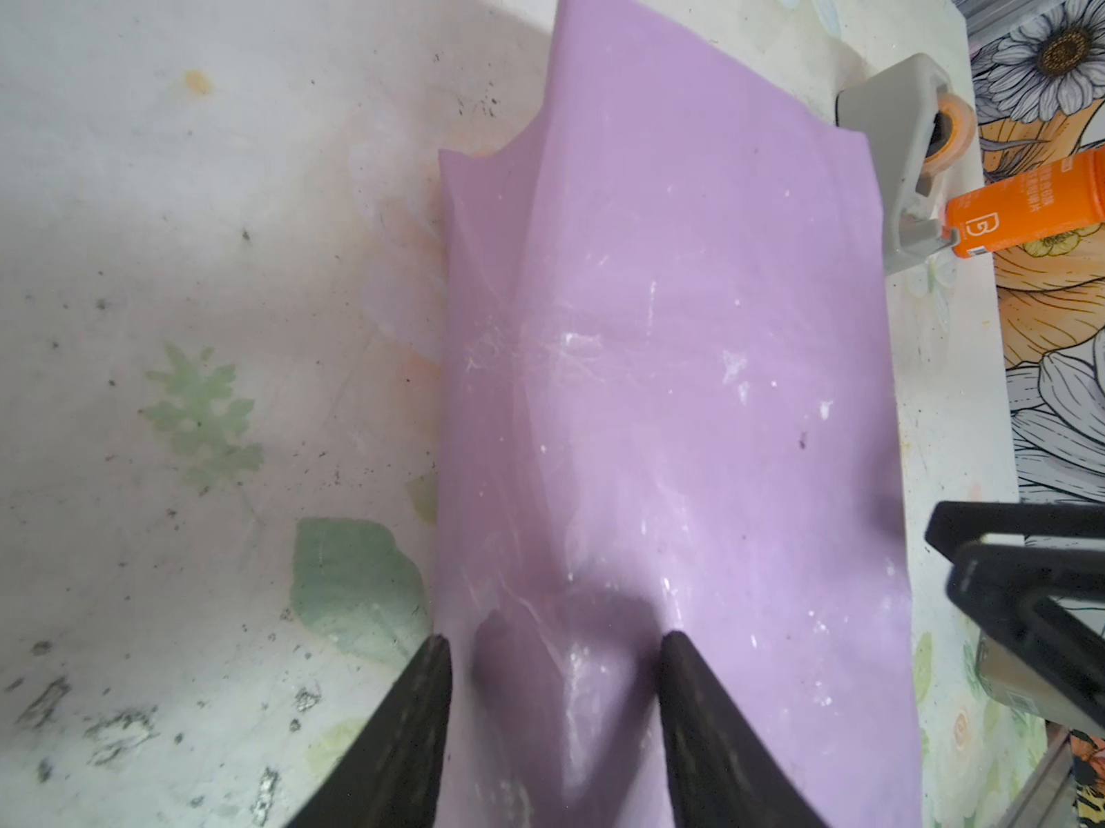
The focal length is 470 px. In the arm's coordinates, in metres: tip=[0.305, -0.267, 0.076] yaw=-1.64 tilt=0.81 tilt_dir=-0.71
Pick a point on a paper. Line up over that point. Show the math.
Paper: pixel (672, 450)
Going straight down, the gripper lands at: (553, 667)
Offset right in the picture: about 0.020 m
Offset up in the picture: about 0.040 m
Picture right, in the arm's axes = (cos(yaw), sin(yaw)) = (cos(-1.64), sin(-1.64)) = (-0.069, -0.998)
Picture up, in the arm's axes = (-sin(yaw), cos(yaw)) = (0.998, -0.069)
Move = offset right * picture right + offset up * picture up = 0.020 * (-0.069, -0.998) + 0.040 * (0.998, -0.069) = (0.039, -0.023) m
New position = tip + move = (0.305, -0.267) + (0.039, -0.023) = (0.344, -0.290) m
Length of the move = sqrt(0.039^2 + (-0.023)^2) = 0.045 m
Lined up already (within 0.02 m)? 0.045 >= 0.02, so no
